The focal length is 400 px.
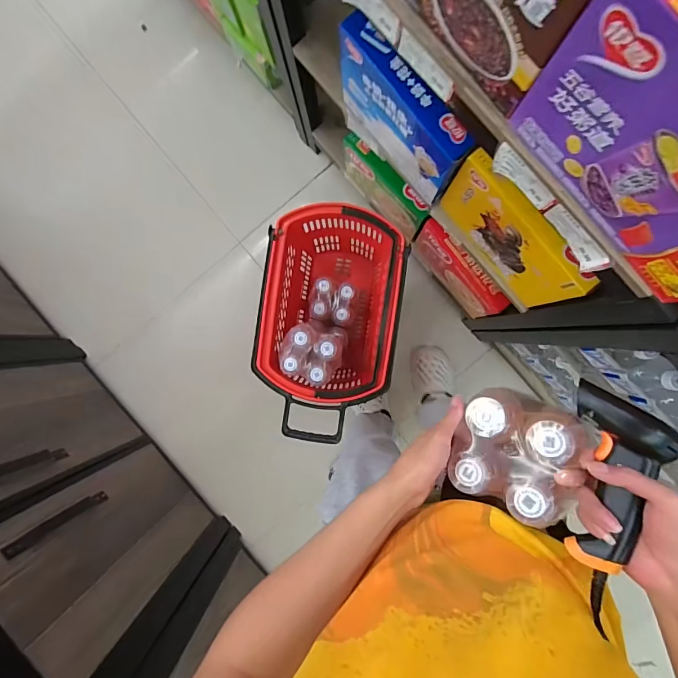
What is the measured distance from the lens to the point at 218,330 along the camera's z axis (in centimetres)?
212.1

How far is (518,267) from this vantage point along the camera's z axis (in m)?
0.737

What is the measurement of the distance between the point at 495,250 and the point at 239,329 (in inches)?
63.03

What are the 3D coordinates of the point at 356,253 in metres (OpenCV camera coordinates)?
(0.056, -0.278, 1.318)

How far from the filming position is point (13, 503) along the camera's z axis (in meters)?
0.856

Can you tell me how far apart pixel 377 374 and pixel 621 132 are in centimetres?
72.3

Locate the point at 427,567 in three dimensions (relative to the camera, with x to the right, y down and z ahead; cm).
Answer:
(7.8, 20.3, 35.8)

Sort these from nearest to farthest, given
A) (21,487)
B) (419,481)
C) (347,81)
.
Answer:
(419,481)
(347,81)
(21,487)

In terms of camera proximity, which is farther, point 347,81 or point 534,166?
point 347,81

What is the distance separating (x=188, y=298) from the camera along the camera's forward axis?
2123 mm

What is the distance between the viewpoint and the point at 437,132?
0.638 m

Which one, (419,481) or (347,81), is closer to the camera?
(419,481)

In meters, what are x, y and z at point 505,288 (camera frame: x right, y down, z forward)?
(0.342, -0.103, 0.829)

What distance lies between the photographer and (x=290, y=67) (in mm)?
967

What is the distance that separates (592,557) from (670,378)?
40.8 centimetres

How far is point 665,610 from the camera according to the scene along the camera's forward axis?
33.7cm

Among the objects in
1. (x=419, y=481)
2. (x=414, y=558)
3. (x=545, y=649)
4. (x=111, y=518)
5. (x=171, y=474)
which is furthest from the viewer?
(x=171, y=474)

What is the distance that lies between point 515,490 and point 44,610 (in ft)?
2.862

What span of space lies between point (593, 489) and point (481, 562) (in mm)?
130

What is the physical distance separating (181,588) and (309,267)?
38.02 inches

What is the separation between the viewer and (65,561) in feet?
2.787

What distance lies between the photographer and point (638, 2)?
0.924 ft

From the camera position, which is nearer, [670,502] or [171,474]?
[670,502]
